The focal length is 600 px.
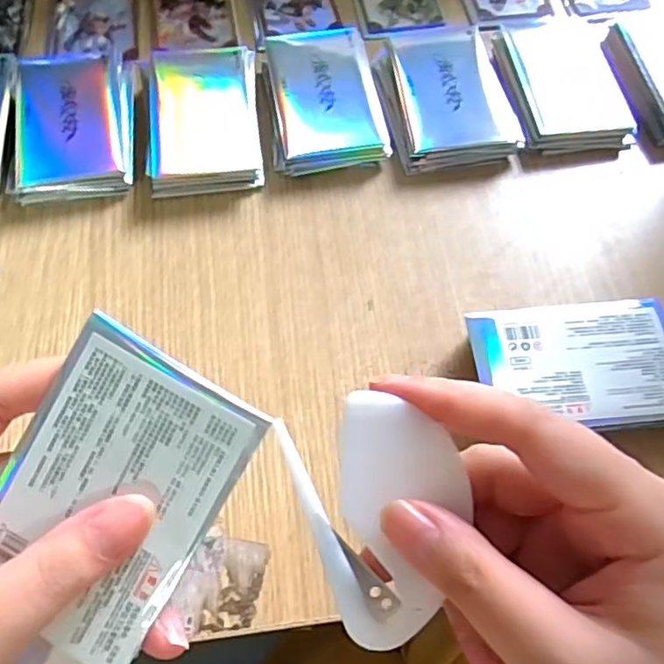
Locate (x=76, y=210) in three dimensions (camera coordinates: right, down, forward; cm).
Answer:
(-14.4, -6.9, 33.7)

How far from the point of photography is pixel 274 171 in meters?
0.349

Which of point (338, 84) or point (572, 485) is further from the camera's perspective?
point (338, 84)

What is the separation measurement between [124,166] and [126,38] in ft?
0.401

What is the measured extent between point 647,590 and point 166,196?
0.296 meters

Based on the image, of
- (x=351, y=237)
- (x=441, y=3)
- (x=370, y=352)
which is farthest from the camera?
(x=441, y=3)

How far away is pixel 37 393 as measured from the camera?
169mm

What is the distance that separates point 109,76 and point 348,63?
0.479 ft

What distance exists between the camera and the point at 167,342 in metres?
0.299

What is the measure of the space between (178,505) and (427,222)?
229 mm

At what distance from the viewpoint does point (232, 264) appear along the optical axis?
12.68 inches

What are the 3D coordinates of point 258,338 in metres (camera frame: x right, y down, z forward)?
(-0.037, 0.003, 0.302)

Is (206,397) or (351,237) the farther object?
(351,237)

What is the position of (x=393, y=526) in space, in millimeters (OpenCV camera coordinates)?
(17, 52, 161)

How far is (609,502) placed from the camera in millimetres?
149

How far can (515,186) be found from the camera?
1.153 ft

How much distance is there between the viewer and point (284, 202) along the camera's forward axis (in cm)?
34.2

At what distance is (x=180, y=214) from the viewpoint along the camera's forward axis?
33.7 centimetres

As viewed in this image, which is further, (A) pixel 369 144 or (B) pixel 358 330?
(A) pixel 369 144

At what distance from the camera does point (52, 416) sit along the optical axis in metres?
0.166

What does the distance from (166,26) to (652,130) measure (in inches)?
12.76

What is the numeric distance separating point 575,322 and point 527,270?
5.1 centimetres

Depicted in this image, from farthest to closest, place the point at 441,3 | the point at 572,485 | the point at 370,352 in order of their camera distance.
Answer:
the point at 441,3, the point at 370,352, the point at 572,485
